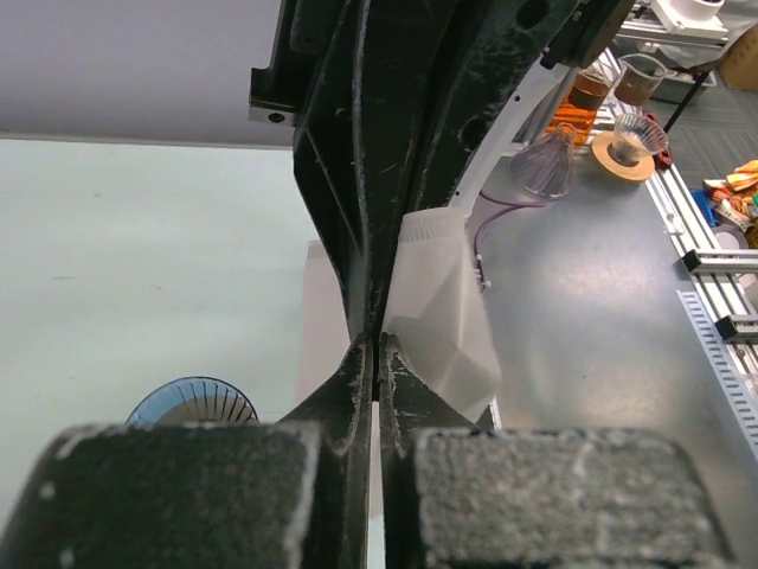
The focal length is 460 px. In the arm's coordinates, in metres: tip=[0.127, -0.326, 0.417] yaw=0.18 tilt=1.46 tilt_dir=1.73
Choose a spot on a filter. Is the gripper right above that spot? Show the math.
Filter: pixel (187, 400)
Where the gripper would land: (332, 513)
Gap right in the picture ≈ -0.123 m
Gap up in the picture ≈ 0.058 m
Picture right, in the arm's axes = (cos(yaw), sin(yaw)) = (cos(0.18), sin(0.18)) = (0.984, 0.179)
Picture up, in the arm's axes = (-sin(yaw), cos(yaw)) = (-0.179, 0.984)
Move = gap right × picture right + gap up × picture up = -0.123 × (0.984, 0.179) + 0.058 × (-0.179, 0.984) = (-0.131, 0.035) m
Target = tip + move = (0.127, -0.326) + (-0.131, 0.035) = (-0.004, -0.291) m
Length of the move = √((-0.131)² + 0.035²) = 0.136 m
Lined up (within 0.02 m)? 0.136 ≥ 0.02, so no
